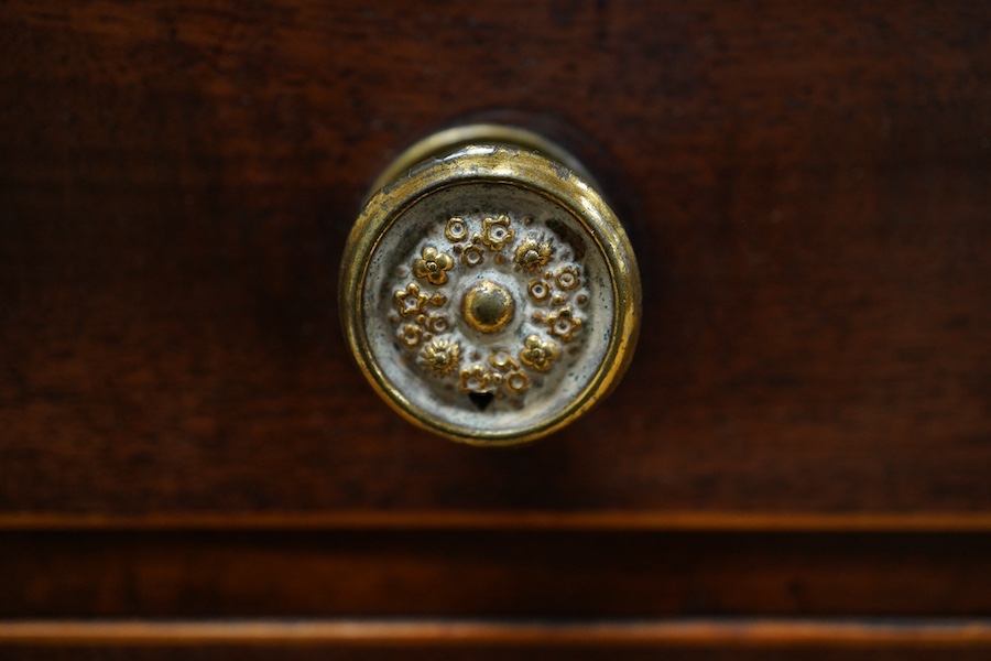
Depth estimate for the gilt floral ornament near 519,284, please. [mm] 139 millimetres.
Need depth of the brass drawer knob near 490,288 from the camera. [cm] It's about 13.8 centimetres away.
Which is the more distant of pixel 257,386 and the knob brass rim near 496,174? Pixel 257,386.
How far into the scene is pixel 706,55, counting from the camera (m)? It's about 0.147 metres away.
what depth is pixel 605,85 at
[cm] I'd estimate 14.9 centimetres.
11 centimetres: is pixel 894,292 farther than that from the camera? yes
